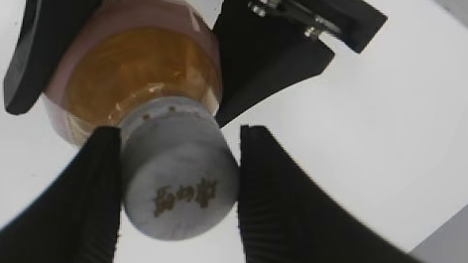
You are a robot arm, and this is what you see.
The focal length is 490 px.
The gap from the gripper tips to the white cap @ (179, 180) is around 0.3 inches.
